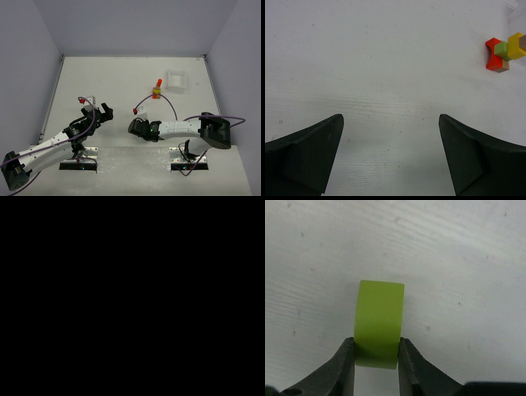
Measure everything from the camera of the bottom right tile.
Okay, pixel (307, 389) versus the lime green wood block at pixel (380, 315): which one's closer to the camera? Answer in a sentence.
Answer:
That would be pixel (307, 389).
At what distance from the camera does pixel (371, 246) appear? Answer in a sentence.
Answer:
Its depth is about 173 mm.
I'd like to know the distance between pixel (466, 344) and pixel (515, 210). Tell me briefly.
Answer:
Around 96 mm, point to point.
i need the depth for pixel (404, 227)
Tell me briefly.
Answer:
Maybe 173 mm.
